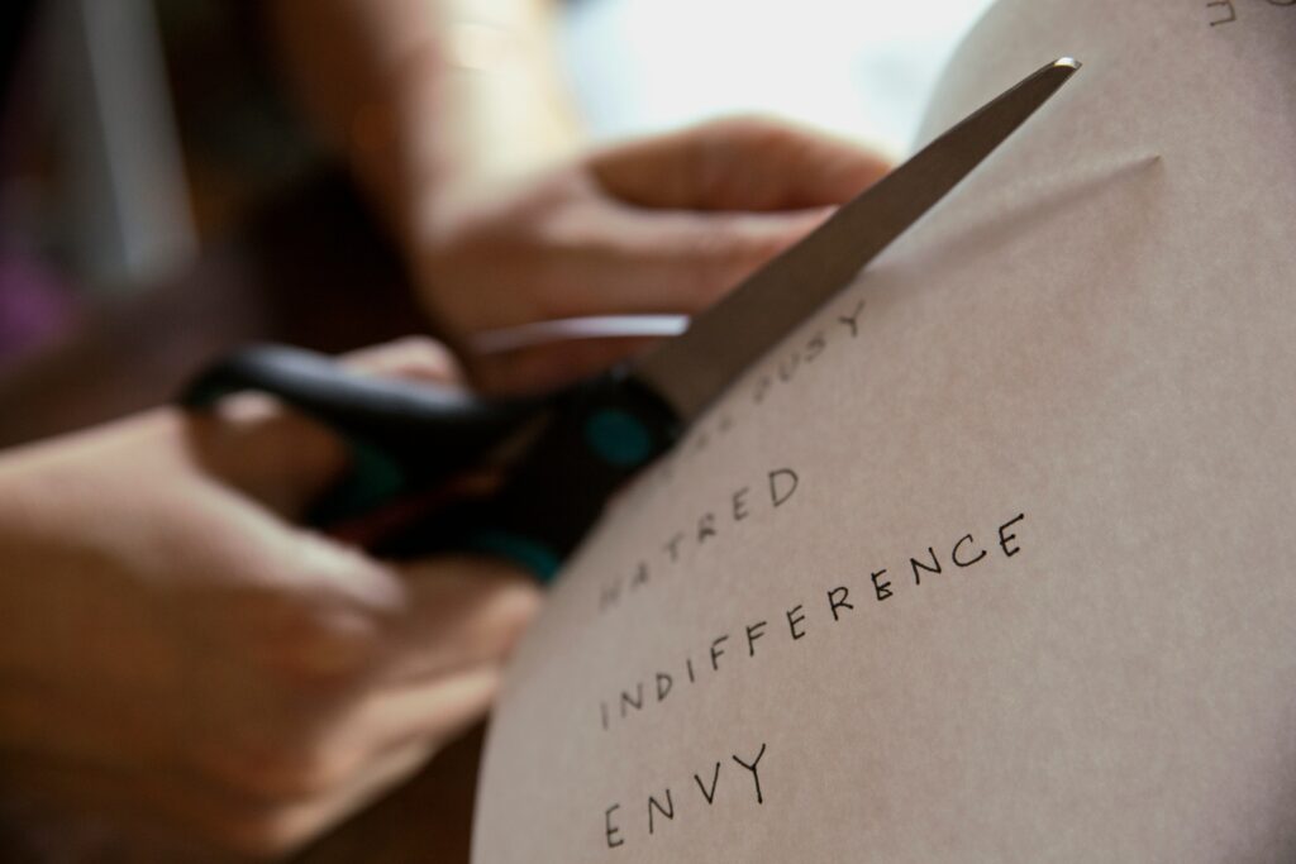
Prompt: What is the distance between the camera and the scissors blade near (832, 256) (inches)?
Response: Around 11.0 in

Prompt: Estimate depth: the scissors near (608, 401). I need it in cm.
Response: Around 31.8 cm

